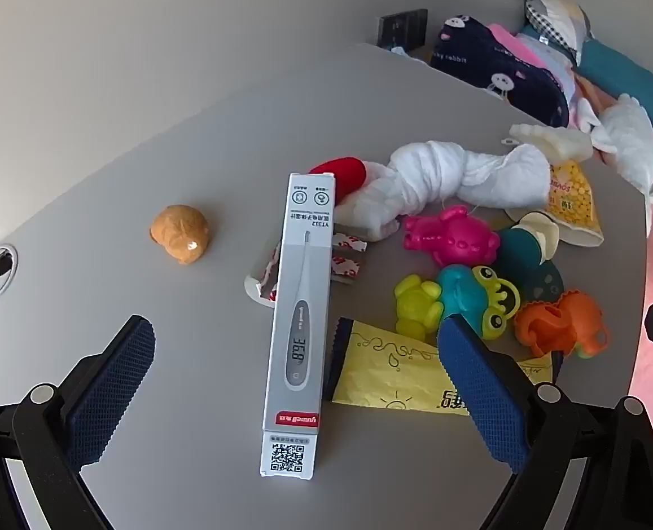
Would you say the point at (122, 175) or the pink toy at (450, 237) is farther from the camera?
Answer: That's the point at (122, 175).
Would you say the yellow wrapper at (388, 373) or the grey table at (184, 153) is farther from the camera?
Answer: That's the grey table.
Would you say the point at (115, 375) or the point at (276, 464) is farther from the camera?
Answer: That's the point at (276, 464).
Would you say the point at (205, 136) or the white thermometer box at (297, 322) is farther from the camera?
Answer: That's the point at (205, 136).
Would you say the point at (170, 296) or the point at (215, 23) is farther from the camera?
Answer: That's the point at (215, 23).
